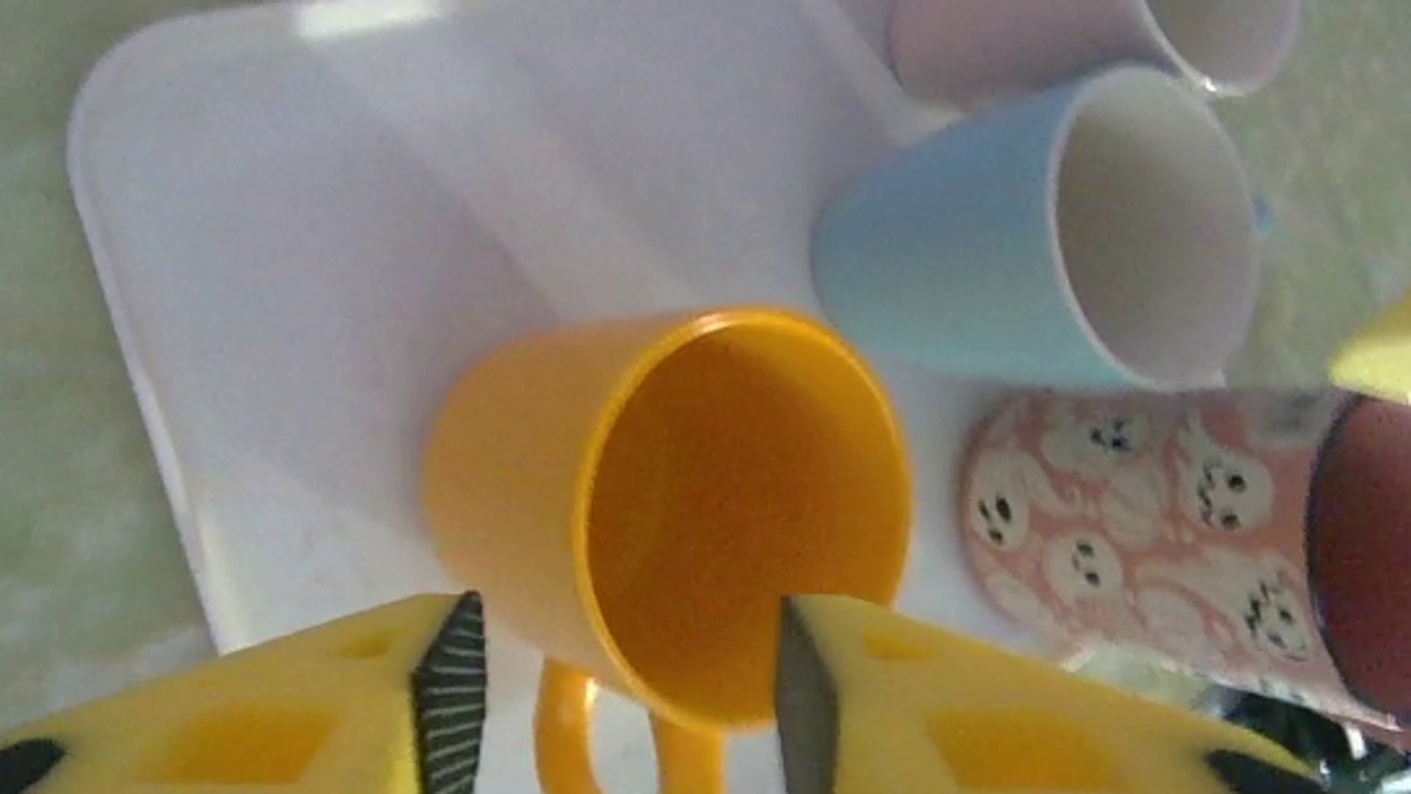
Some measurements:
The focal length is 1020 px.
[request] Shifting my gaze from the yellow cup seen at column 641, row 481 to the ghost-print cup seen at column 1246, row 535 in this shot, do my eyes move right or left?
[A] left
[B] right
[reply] B
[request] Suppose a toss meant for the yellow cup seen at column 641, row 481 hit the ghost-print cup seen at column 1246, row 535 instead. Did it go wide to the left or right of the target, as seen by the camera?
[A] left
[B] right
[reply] B
